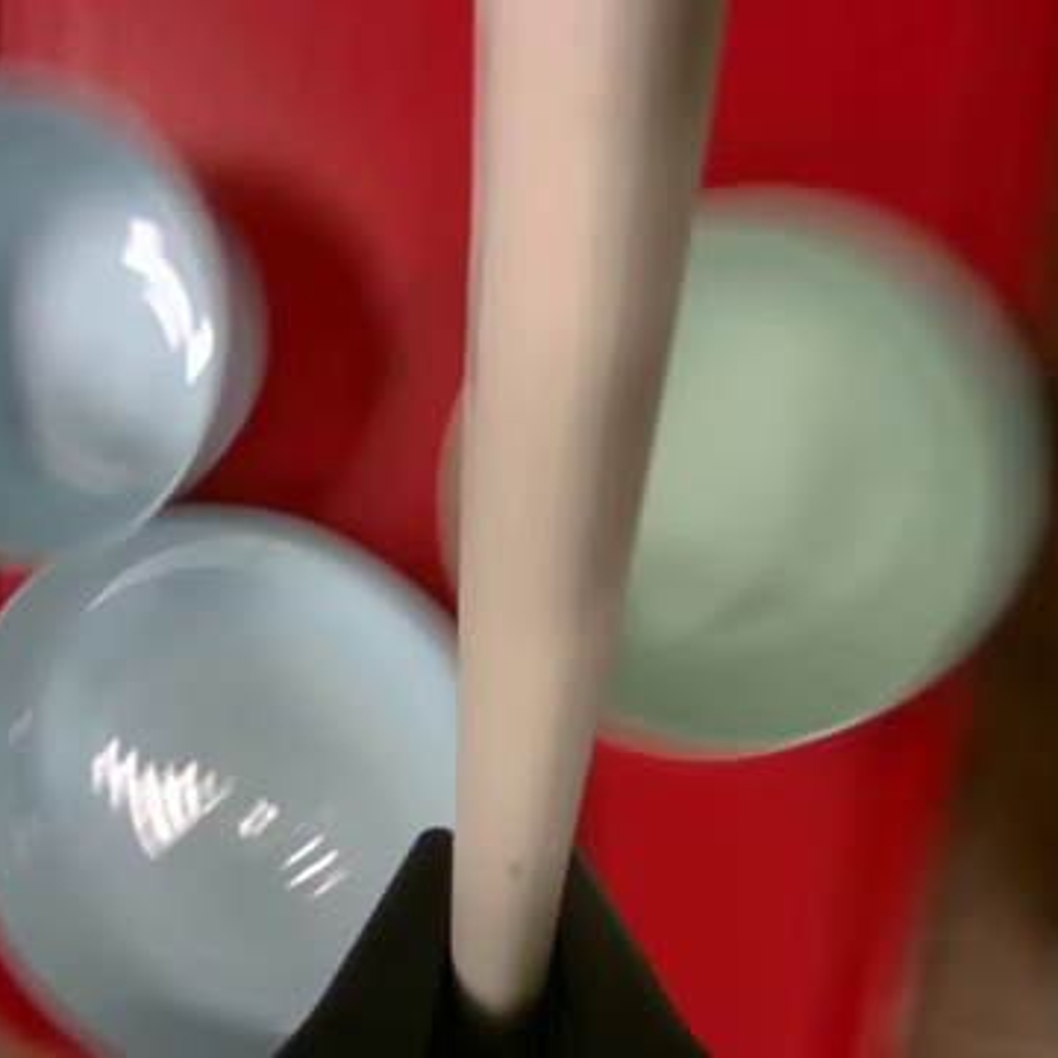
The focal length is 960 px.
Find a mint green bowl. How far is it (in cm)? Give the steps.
Pixel: (844, 483)
Opposite edges: (799, 742), (895, 222)
Apparent size = √((895 - 799)² + (742 - 222)²) = 529 px
Real size ≈ 12.7 cm
Depth = focal length × real size / apparent size = 960 × 12.7 / 529 = 23.0 cm
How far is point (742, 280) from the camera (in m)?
0.237
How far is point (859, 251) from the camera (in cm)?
23.0
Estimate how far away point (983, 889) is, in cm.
25.0
